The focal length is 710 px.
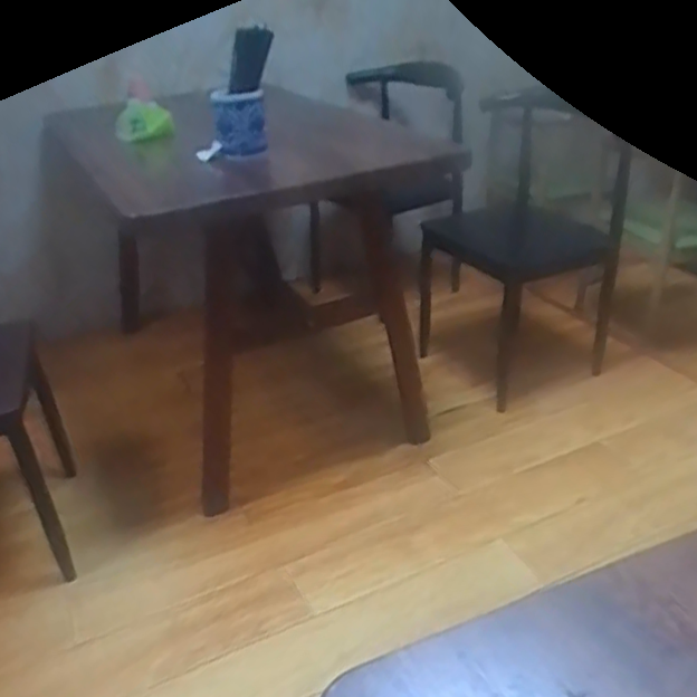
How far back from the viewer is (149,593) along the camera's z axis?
1.370m

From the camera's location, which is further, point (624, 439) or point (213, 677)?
point (624, 439)

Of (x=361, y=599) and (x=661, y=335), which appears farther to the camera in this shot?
(x=661, y=335)

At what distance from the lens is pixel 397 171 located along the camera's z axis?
1.459m

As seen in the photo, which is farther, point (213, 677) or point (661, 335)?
point (661, 335)

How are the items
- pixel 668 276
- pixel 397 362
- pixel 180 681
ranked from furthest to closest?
pixel 668 276, pixel 397 362, pixel 180 681

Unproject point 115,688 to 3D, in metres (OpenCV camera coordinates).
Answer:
(-0.396, 0.579, 1.201)

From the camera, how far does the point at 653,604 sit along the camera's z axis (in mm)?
426

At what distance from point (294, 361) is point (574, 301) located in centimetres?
134.8

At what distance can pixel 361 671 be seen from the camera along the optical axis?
15.74 inches

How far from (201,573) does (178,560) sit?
6.2 cm

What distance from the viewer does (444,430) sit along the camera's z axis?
1.878 meters

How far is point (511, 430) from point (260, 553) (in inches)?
30.05

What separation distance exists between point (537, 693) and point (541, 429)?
1560mm

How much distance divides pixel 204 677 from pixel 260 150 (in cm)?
107.0

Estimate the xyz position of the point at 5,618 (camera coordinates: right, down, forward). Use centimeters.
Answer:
(-63.9, 50.2, 131.3)

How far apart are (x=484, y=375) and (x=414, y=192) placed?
2.758ft

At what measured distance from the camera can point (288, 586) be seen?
4.627 ft

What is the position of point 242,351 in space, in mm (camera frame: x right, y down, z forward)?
(-246, 7, 1642)

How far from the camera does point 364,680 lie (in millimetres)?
393

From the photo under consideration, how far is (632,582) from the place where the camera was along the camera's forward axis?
17.42 inches

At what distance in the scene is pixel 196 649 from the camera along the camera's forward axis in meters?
1.275

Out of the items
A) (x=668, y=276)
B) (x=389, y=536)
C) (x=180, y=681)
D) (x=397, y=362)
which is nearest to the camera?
(x=180, y=681)
